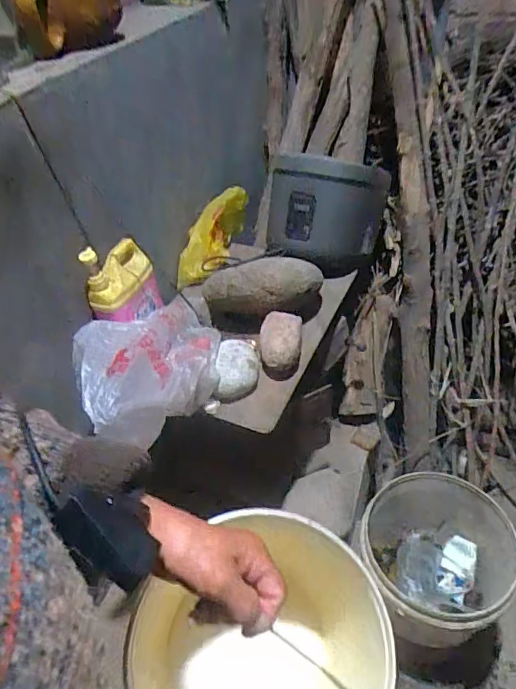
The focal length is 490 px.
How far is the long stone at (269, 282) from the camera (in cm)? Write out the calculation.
Edge pixels: (202, 294), (323, 278)
Real span ≈ 25.3 cm
Span in pixels = √((323 − 202)² + (294 − 278)²) = 122 px
Distance from the camera = focal length × real span / span in pixels = 490 × 25.3 / 122 = 101.6 cm
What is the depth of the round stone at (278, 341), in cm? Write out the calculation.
Edge pixels: (280, 312), (280, 370)
Real span ≈ 11.4 cm
Span in pixels = 370 − 312 = 58 px
Distance from the camera = focal length × real span / span in pixels = 490 × 11.4 / 58 = 96.3 cm
